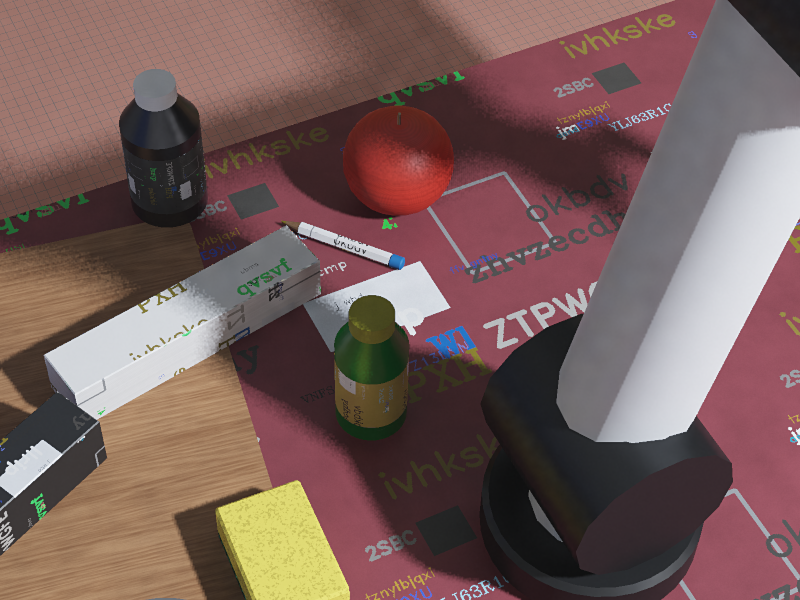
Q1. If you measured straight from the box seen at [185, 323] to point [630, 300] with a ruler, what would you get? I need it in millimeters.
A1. 366mm

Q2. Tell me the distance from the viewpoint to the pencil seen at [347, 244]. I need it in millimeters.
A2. 1214mm

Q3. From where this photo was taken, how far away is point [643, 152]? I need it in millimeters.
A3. 1293mm

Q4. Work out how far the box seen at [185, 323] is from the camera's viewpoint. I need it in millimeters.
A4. 1125mm

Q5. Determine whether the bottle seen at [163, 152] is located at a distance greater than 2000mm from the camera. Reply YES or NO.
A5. NO

